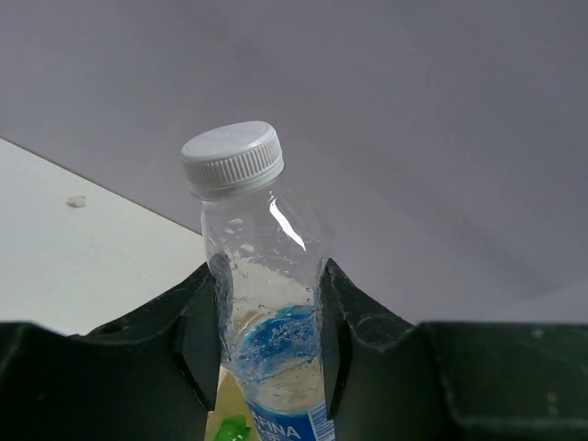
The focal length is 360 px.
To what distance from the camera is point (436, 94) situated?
1.551ft

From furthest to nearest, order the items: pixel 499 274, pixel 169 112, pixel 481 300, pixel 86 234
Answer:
pixel 481 300, pixel 499 274, pixel 86 234, pixel 169 112

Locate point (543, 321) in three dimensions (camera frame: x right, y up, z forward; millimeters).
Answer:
(554, -210, 770)

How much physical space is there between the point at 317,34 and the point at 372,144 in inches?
6.99

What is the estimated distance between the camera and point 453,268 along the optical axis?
747 millimetres

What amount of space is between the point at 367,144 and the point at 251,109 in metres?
0.177

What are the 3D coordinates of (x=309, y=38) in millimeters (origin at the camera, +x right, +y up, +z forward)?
(27, 223, 431)

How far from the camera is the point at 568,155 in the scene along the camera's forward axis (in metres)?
0.529

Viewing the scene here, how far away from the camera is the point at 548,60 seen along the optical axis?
43.3 cm

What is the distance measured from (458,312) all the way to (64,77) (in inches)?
36.24

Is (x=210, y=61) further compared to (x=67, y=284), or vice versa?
(x=67, y=284)

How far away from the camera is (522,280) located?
0.765 m

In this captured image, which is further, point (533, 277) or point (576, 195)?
point (533, 277)

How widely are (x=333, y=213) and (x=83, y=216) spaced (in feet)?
1.375

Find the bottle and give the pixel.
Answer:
(262, 266)

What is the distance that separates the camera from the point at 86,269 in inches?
21.51

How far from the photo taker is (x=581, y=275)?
0.740 meters

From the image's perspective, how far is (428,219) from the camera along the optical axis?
644 mm
